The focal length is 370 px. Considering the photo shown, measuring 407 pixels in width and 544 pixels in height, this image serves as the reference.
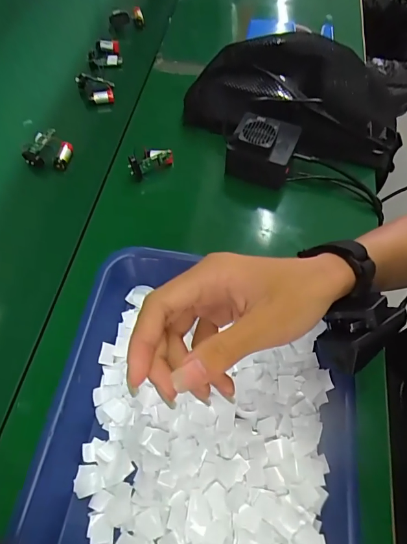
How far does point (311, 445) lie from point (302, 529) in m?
0.061

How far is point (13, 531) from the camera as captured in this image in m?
0.268

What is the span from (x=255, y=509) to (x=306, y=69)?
510mm

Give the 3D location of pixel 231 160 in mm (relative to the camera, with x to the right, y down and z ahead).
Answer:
(35, -138, 451)

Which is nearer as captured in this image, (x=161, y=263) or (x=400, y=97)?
(x=161, y=263)

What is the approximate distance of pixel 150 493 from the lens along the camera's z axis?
0.975 ft

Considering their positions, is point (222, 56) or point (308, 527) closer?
point (308, 527)

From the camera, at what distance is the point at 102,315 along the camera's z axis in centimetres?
36.3

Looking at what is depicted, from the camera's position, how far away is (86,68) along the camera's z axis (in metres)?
0.578

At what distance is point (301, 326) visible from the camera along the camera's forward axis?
0.214 m

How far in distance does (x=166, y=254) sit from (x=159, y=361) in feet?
0.602

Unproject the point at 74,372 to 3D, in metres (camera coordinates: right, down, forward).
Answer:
(-0.114, 0.089, 0.322)

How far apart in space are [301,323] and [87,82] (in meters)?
0.521

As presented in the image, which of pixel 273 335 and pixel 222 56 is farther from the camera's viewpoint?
pixel 222 56

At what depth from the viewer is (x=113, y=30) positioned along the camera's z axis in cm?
61.8

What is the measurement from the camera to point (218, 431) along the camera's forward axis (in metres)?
0.321

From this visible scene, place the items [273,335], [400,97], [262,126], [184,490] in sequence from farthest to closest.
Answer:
[400,97]
[262,126]
[184,490]
[273,335]

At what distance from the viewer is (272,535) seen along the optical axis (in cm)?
28.0

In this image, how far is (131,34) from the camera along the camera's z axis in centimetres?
64.8

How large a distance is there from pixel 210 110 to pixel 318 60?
0.509ft

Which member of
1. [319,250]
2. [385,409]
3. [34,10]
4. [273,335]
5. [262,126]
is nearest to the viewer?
[273,335]

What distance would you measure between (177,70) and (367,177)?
0.351m

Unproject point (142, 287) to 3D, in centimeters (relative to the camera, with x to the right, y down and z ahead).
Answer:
(-6.5, 1.7, 39.1)
